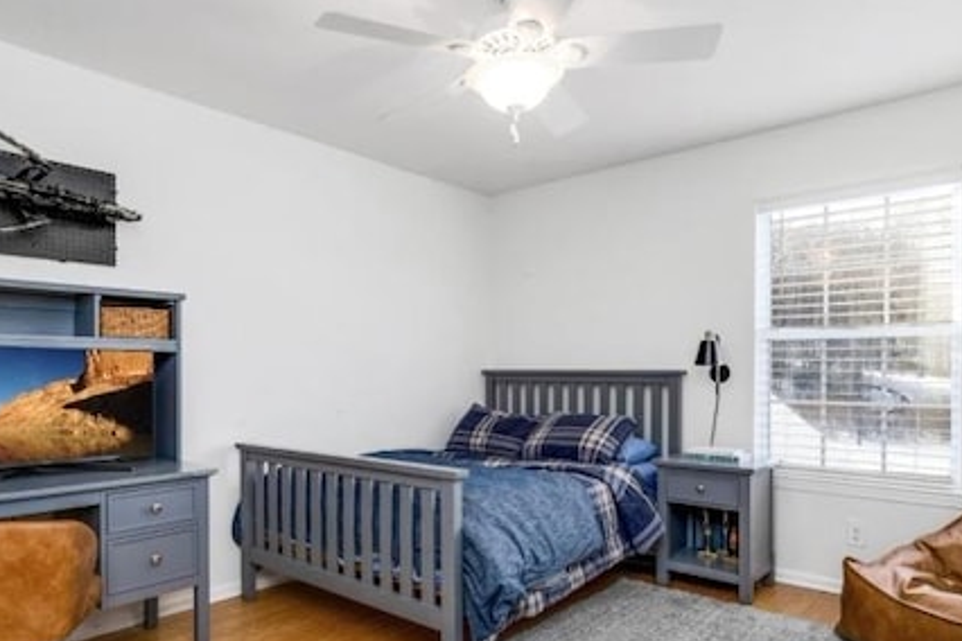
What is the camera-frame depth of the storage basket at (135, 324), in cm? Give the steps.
Edges: (99, 320), (171, 323)
Real size across the view ≈ 30.7 cm
Size in pixels = sqrt((171 - 99)^2 + (323 - 320)^2) = 72 px
Focal length ≈ 660 px
Distance = focal length * real size / size in pixels = 660 * 30.7 / 72 = 281.4 cm
